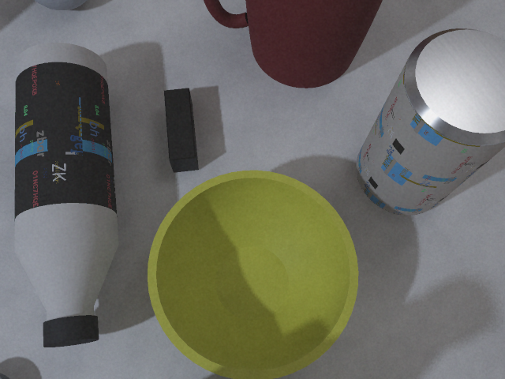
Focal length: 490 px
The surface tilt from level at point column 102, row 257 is 71 degrees.
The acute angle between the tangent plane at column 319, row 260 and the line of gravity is 38 degrees.
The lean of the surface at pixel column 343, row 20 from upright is 2 degrees.
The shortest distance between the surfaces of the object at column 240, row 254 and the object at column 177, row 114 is 3 centimetres.
